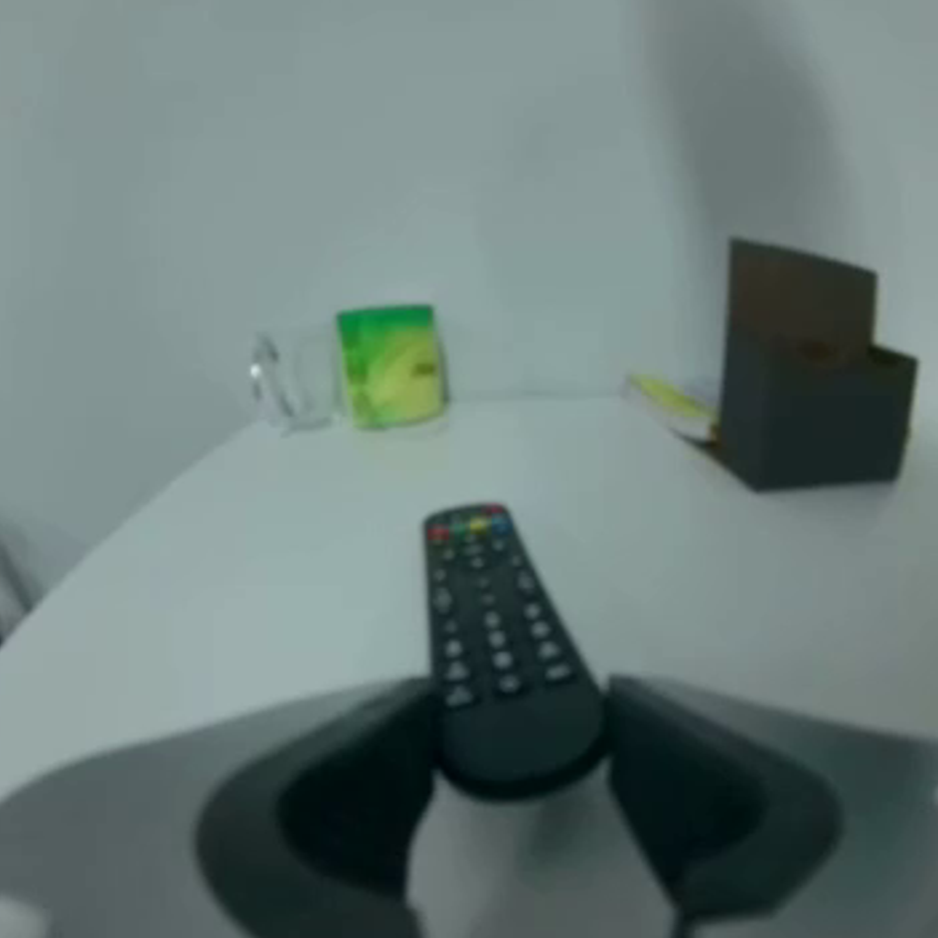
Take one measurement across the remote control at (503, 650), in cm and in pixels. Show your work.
Real size ≈ 4.1 cm
Opposite edges: (432, 657), (573, 644)
Size in pixels = sqrt((573 - 432)^2 + (657 - 644)^2) = 142 px
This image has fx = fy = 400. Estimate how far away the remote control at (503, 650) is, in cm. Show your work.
Depth = focal length * real size / size in pixels = 400 * 4.1 / 142 = 11.5 cm
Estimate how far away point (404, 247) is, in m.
0.366
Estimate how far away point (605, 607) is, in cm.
16.4
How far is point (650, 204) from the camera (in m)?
0.364
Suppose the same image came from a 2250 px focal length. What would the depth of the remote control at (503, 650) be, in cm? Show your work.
Depth = focal length * real size / size in pixels = 2250 * 4.1 / 142 = 65.0 cm
